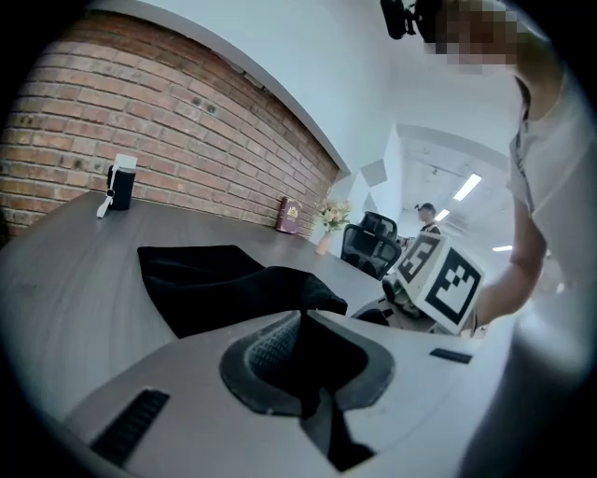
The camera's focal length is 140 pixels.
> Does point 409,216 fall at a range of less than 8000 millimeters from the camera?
Yes
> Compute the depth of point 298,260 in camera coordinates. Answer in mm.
519 millimeters
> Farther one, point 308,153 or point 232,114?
Point 308,153
